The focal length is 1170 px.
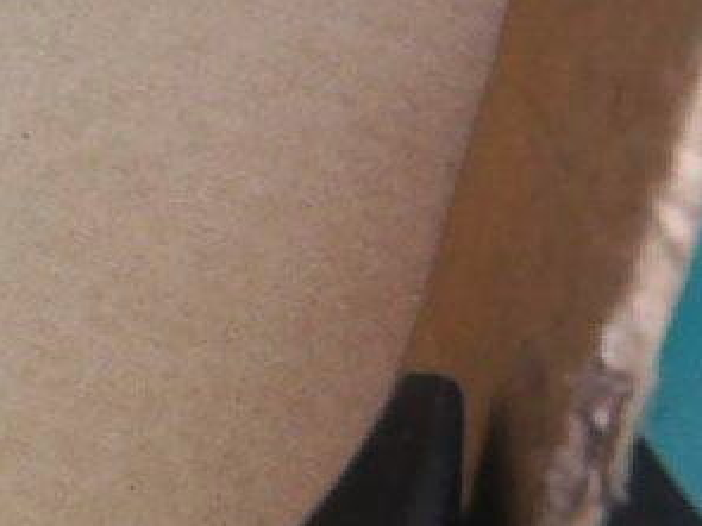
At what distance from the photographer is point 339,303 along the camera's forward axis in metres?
0.194

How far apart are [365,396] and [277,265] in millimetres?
26

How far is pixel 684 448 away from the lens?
18.9 centimetres

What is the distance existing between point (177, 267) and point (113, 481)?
0.127 ft

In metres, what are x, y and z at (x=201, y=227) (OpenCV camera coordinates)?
(-0.024, -0.006, 0.199)

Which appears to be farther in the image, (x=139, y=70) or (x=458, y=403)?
(x=139, y=70)

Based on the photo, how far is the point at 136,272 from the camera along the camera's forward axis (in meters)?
0.203

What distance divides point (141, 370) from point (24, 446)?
2.5 cm

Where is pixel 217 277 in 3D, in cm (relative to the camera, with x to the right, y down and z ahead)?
(-2.2, 0.2, 19.9)

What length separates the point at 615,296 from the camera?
8.4 cm

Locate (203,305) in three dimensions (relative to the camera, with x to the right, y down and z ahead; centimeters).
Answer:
(-2.4, 0.7, 20.1)

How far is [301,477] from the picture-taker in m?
0.201

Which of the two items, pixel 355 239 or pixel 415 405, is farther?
pixel 355 239

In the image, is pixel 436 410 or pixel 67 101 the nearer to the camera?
pixel 436 410

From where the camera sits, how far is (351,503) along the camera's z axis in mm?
94

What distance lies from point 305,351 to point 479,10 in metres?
0.062

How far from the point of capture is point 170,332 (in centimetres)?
20.3

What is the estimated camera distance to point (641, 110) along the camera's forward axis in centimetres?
9.0

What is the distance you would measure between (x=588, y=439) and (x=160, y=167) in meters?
0.126

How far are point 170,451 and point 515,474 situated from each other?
118 millimetres

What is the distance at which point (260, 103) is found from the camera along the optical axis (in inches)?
7.58
